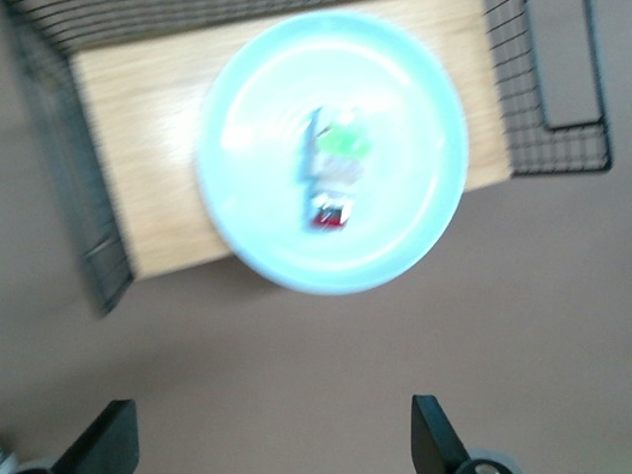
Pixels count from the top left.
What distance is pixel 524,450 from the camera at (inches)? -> About 23.7 in.
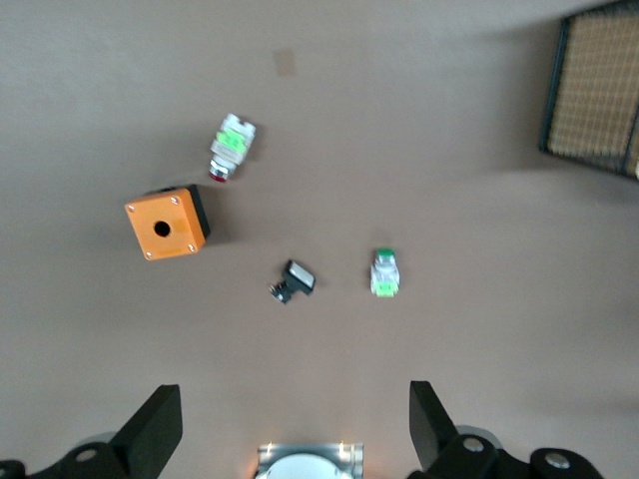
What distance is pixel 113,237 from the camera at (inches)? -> About 22.0 in.
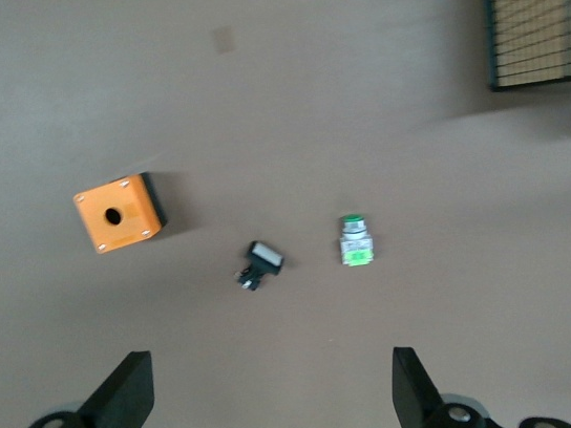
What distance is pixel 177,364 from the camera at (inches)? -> About 24.2 in.
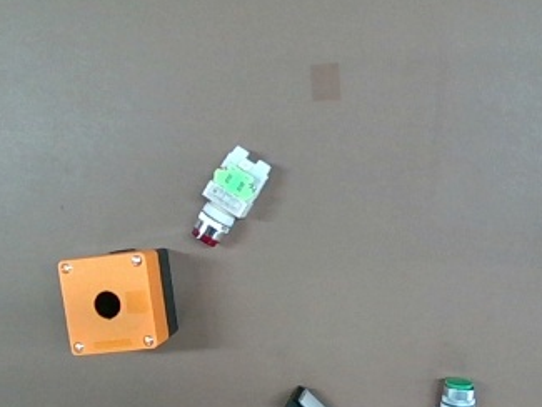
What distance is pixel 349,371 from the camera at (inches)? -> About 21.9 in.
